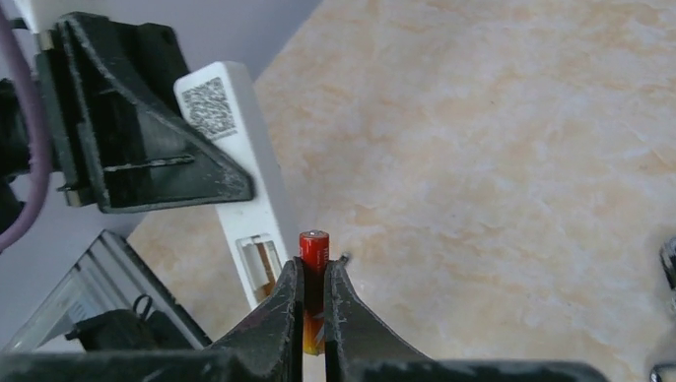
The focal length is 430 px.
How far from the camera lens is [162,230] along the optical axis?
2.144 ft

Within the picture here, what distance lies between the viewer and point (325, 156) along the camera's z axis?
596 mm

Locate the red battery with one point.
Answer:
(313, 252)

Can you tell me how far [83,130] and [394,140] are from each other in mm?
407

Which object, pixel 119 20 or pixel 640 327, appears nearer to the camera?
pixel 640 327

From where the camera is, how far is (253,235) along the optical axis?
0.220m

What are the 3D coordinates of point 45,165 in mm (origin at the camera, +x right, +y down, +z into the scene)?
(-159, -14, 227)

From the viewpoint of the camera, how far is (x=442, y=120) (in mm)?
550

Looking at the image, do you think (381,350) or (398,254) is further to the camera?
(398,254)

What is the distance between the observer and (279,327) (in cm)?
8.7

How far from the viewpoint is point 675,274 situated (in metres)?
0.355

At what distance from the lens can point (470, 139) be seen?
0.523 metres

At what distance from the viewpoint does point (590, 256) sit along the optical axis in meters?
0.415

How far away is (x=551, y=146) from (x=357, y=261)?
255 millimetres

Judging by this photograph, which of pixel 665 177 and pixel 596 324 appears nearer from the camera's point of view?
pixel 596 324

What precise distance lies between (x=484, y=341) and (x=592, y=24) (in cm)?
40.6

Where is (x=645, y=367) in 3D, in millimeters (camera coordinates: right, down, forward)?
(264, 152, 360)

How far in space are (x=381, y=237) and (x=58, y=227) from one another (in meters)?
0.505
